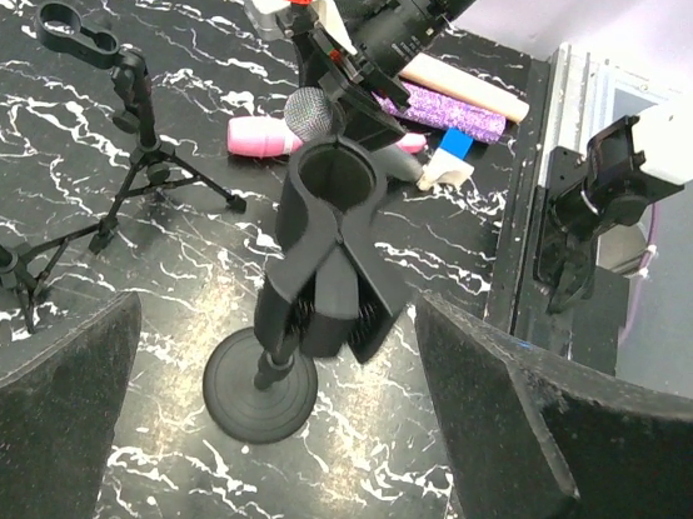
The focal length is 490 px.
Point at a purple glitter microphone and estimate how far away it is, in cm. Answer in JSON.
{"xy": [435, 110], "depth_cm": 59.8}
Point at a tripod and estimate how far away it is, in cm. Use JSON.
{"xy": [90, 44], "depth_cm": 33.7}
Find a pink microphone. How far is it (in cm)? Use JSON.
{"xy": [252, 135], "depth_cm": 53.7}
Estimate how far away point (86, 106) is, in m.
0.568
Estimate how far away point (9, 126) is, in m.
0.544
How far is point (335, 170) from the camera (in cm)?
23.3
